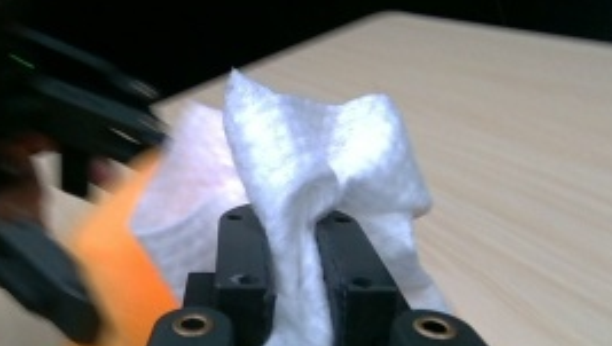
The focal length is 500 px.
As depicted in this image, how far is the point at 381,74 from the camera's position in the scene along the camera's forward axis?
1.765 ft

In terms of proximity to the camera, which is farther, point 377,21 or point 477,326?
point 377,21

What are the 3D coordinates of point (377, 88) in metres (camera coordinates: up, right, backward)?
(0.082, 0.067, -0.510)

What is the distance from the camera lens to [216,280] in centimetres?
7.5

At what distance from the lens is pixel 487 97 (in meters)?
0.465

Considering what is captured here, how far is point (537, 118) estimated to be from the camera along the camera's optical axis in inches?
16.77

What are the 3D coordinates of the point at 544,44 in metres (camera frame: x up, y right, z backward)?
(0.127, 0.235, -0.548)

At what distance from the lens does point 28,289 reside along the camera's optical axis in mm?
126

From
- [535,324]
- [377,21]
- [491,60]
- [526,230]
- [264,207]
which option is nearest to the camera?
[264,207]

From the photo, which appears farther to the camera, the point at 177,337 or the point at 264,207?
the point at 264,207

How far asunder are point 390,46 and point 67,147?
47.1 cm

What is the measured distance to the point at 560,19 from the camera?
155.6 cm

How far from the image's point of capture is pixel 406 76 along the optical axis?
20.67 inches

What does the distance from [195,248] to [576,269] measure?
0.792 ft

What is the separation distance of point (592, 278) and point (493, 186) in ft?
0.302

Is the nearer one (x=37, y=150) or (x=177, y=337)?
(x=177, y=337)

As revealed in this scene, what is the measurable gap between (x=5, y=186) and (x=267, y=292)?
156mm

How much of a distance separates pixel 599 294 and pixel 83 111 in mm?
259

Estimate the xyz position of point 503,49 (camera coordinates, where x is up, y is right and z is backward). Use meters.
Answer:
(0.124, 0.197, -0.552)

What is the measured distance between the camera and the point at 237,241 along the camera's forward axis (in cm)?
8.7

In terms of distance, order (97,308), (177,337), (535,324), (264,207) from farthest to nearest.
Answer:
(535,324) → (97,308) → (264,207) → (177,337)

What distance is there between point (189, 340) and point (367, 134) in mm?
64

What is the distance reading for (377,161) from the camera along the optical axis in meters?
0.104
